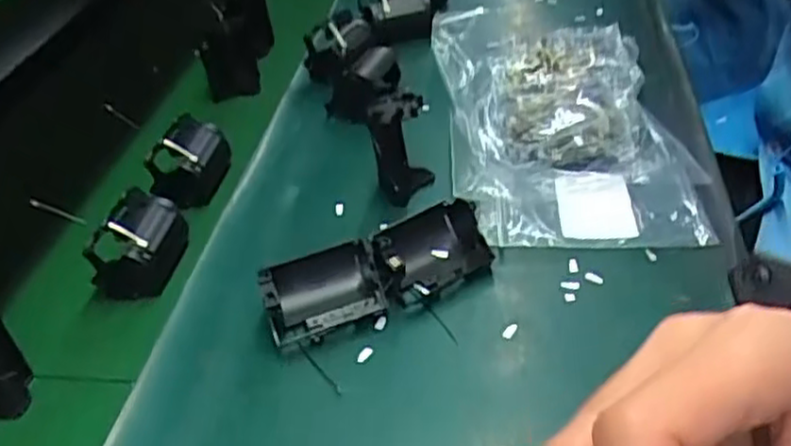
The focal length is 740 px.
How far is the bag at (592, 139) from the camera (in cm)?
60.6
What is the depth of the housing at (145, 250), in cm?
51.2
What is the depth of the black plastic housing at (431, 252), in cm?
48.1
